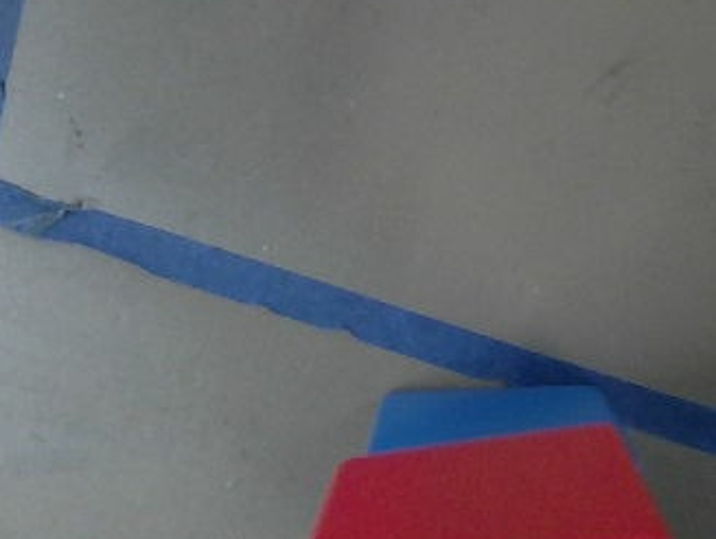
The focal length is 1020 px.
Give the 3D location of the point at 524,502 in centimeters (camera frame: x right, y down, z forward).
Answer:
(2.4, 3.3, 14.3)

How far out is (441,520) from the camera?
0.466 feet

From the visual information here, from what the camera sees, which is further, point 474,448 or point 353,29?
point 353,29

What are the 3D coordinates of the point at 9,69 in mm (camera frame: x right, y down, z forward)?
(-71, -41, 219)

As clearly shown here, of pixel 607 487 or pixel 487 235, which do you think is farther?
pixel 487 235

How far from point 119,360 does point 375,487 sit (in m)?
0.088

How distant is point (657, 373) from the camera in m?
0.216

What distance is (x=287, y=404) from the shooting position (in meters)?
0.225

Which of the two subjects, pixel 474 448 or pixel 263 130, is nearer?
pixel 474 448

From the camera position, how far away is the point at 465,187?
8.42 inches

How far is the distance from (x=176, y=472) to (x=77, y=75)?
0.288ft

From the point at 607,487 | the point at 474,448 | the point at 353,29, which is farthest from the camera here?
the point at 353,29

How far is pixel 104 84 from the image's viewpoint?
0.714ft

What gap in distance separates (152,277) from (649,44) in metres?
0.115

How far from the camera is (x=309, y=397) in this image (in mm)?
224

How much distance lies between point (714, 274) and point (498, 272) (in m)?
0.046

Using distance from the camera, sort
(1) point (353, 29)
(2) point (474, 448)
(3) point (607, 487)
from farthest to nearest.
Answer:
(1) point (353, 29) → (2) point (474, 448) → (3) point (607, 487)

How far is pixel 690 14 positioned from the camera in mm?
204

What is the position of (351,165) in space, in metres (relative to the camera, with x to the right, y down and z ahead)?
(-0.001, -0.022, 0.215)

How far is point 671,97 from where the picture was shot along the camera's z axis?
0.679ft

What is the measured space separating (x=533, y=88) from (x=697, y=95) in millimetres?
34

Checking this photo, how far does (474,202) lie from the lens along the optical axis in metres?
0.214

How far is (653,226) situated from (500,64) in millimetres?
47
